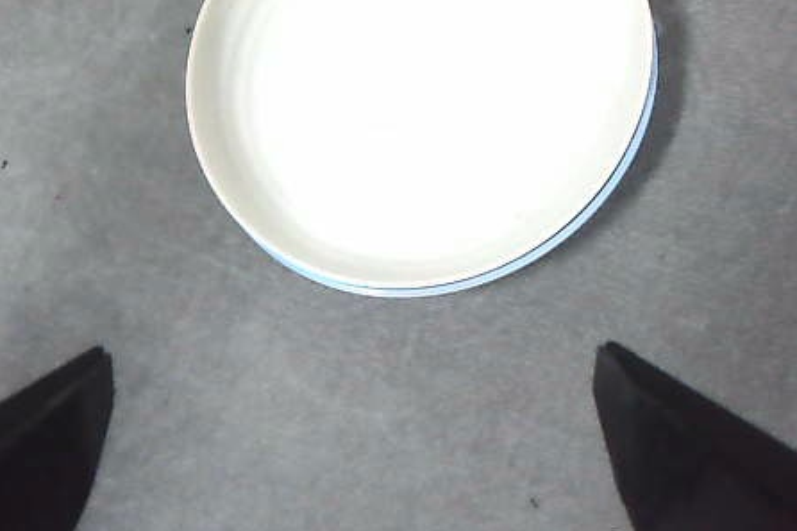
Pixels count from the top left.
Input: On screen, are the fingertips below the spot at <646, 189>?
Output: Yes.
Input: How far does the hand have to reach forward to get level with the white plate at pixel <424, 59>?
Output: 26.6 centimeters.
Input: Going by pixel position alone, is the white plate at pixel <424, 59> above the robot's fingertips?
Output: Yes.
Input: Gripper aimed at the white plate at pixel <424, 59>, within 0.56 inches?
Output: No.
